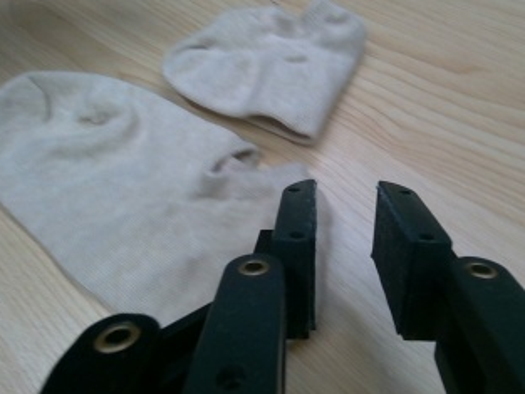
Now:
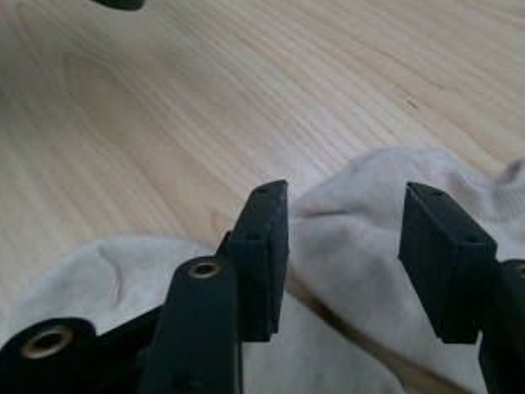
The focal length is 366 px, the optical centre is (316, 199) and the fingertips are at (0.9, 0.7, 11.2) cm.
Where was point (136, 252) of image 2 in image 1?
[57, 82]
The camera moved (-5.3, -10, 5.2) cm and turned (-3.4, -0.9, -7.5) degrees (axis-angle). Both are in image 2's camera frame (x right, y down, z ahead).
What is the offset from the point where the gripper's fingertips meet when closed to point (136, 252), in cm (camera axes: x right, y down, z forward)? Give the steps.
In image 1: (57, 82)
Lens distortion: small
Without the rotation = (57, 82) rotated by (3.4, 0.9, 7.5) degrees = (79, 26)
Shift in y = 26 - 252 = -226 px
Pixels from centre = 26 - 199 = -173 px
Depth = (focal length × move down - pixels from centre × move ahead) / shift = (366 × (-10) - (-173) × 5.2) / (-226) = (-3660 - (-899.6)) / (-226) = -2760.4 / (-226) = 12.2 cm
Right of the camera = (x - centre x) × depth / focal length = (136 - 316) × 12.2 / 366 = -6.0 cm
Down from the camera = (y - centre y) × depth / focal length = (252 - 199) × 12.2 / 366 = 1.8 cm
Offset = (right, down, depth) - fingertips = (-6.0, 1.8, 12.2) - (0.9, 0.7, 11.2) = (-6.9, 1.1, 1.0) cm
Would the fingertips close on that exact spot? no
